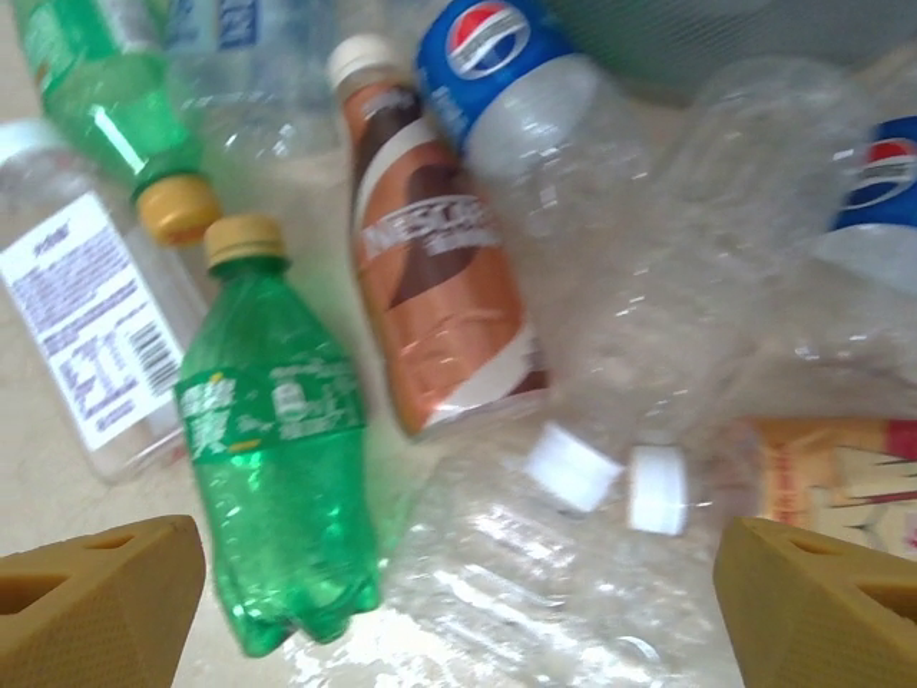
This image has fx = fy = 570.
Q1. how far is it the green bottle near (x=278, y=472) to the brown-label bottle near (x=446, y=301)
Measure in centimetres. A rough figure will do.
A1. 8 centimetres.

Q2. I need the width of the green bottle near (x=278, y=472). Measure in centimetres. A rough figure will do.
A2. 7 centimetres.

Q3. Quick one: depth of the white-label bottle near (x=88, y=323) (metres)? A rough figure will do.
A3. 0.22 metres.

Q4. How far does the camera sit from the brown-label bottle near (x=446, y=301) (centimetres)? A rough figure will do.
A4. 19 centimetres.

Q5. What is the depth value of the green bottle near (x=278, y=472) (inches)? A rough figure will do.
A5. 8 inches.

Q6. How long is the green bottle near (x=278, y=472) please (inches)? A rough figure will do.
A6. 6 inches.

